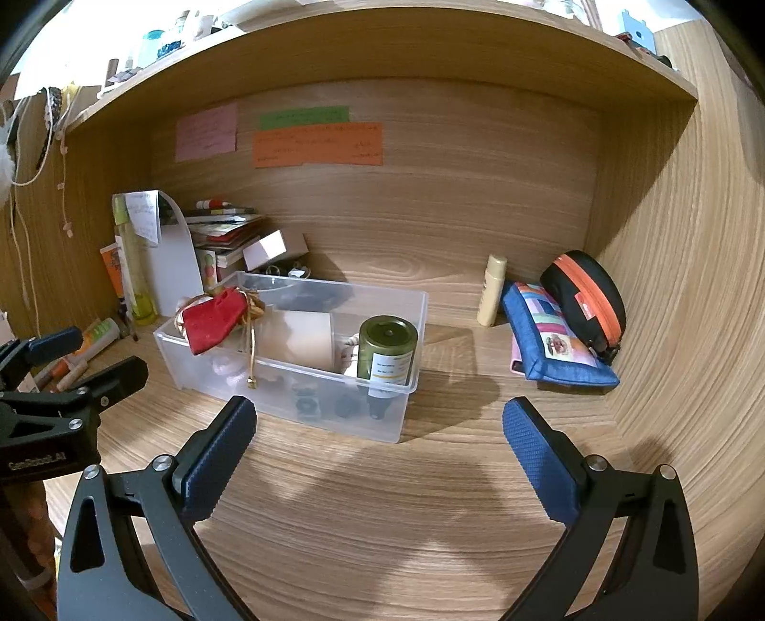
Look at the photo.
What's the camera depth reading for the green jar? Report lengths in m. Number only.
0.204
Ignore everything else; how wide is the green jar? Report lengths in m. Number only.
0.037
